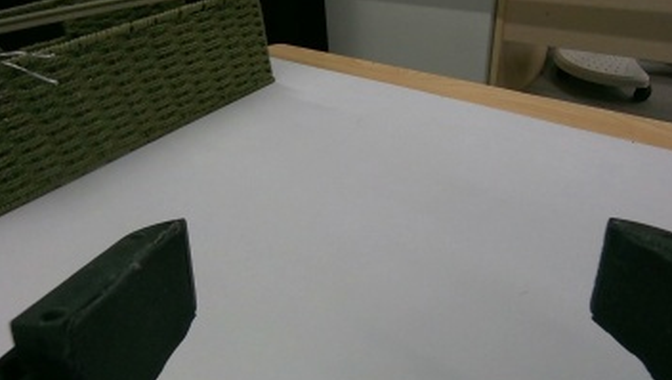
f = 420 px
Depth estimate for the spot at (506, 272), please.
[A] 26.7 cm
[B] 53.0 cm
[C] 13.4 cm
A

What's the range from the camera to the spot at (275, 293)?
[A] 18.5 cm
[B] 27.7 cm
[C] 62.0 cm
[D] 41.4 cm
B

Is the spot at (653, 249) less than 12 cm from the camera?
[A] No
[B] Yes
B

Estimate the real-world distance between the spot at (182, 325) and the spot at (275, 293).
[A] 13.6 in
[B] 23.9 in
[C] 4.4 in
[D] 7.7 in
D

